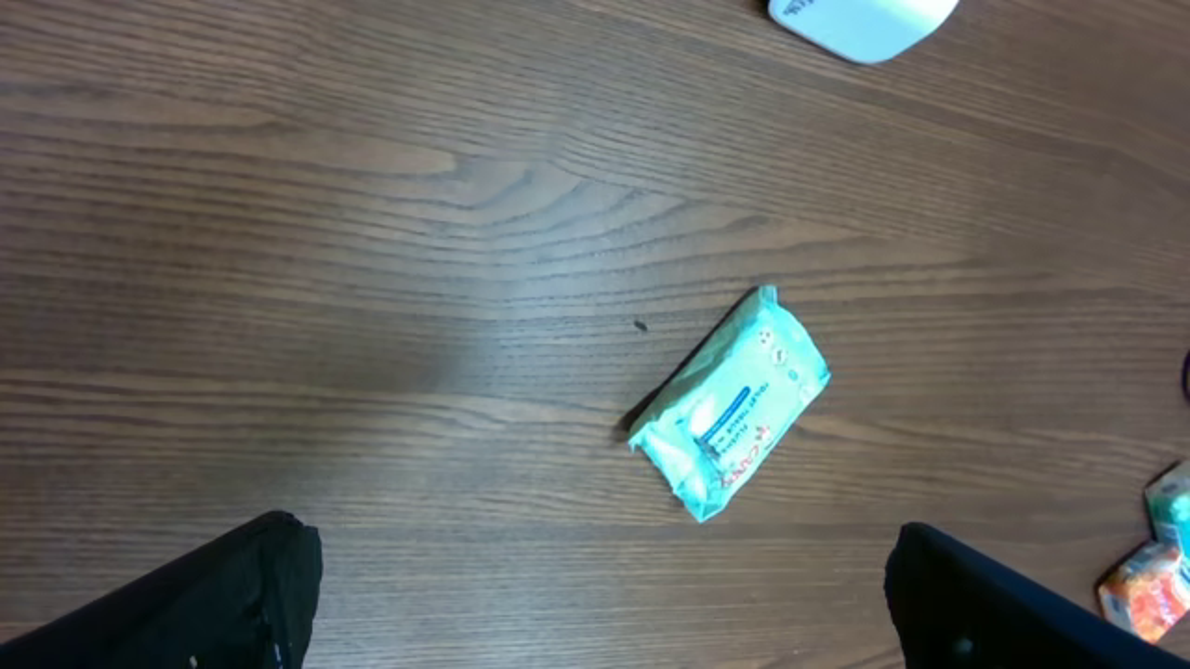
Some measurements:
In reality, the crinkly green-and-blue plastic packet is 3 in wide.
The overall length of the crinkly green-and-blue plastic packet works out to 5 in.
